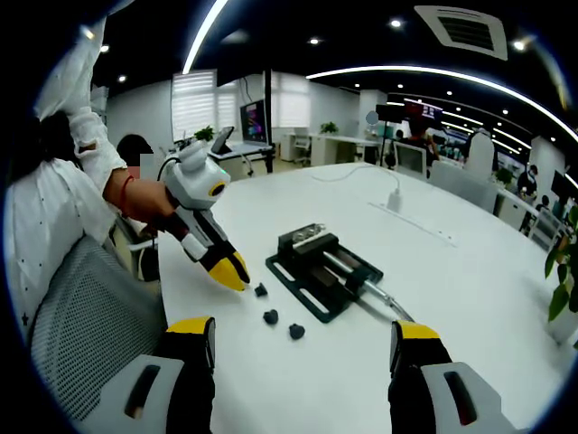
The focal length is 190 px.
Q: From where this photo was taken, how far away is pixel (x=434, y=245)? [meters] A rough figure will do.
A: about 0.37 m
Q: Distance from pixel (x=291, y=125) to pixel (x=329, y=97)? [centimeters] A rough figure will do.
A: about 168 cm
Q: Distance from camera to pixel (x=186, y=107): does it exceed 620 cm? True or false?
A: false
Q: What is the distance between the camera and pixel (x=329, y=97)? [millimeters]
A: about 4734 mm
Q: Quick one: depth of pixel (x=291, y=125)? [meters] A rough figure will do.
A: about 4.54 m
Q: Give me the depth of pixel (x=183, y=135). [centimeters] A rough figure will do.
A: about 310 cm
